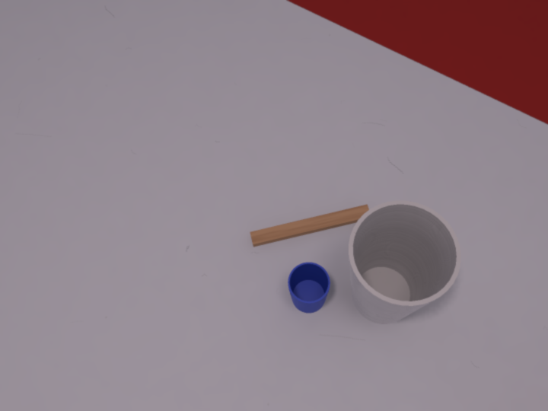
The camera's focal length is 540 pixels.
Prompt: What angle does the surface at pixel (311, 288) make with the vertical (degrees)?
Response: 90°

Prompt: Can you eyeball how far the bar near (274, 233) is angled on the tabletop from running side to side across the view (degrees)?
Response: 13°

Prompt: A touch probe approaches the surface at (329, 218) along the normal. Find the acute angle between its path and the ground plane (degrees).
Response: 90°

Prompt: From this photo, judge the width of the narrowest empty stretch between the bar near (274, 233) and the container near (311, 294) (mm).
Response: 41 mm

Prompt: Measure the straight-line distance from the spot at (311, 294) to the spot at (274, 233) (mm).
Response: 65 mm

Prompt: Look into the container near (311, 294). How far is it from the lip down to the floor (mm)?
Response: 41 mm

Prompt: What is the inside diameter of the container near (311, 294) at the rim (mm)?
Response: 31 mm

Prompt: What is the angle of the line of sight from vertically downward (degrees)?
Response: 24°

